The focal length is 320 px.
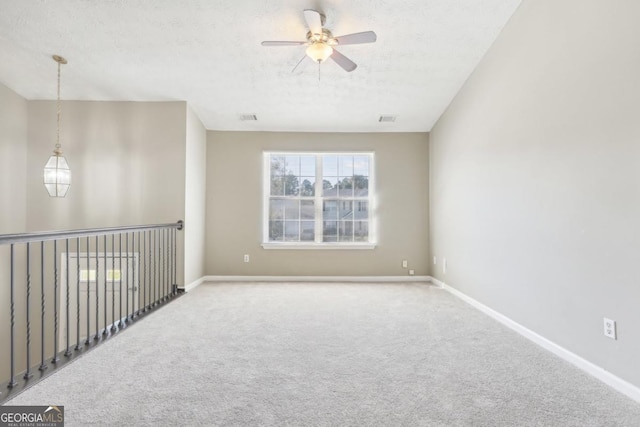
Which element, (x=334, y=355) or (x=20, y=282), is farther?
(x=20, y=282)

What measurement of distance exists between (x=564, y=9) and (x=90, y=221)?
5345 mm

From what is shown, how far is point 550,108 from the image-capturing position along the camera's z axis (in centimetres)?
241

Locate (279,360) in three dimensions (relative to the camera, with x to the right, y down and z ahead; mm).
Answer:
(-280, 1017, 2182)

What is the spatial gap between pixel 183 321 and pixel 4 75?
12.3 ft

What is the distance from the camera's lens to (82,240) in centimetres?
412

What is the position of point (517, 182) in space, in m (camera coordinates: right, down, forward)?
(1.76, -0.28, 2.81)

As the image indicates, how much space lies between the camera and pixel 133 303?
151 inches

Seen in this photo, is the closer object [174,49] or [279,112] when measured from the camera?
[174,49]

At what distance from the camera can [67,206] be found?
4.12 m

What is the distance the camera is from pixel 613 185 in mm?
1884

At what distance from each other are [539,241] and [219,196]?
416 cm

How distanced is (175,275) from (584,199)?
4.24 meters

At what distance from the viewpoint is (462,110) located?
3.88 metres

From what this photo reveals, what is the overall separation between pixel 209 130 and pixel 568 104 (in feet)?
14.7

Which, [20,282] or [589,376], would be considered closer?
[589,376]

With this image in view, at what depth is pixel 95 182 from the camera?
13.6 feet

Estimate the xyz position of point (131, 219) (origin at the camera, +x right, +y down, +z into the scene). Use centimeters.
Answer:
(-248, 8, 415)

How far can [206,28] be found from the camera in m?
3.01

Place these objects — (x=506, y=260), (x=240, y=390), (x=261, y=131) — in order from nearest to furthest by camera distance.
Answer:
(x=240, y=390) → (x=506, y=260) → (x=261, y=131)

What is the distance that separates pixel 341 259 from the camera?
16.3 ft

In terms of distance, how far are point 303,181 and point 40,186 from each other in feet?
11.7

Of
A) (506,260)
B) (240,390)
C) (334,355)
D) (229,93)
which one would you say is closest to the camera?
(240,390)
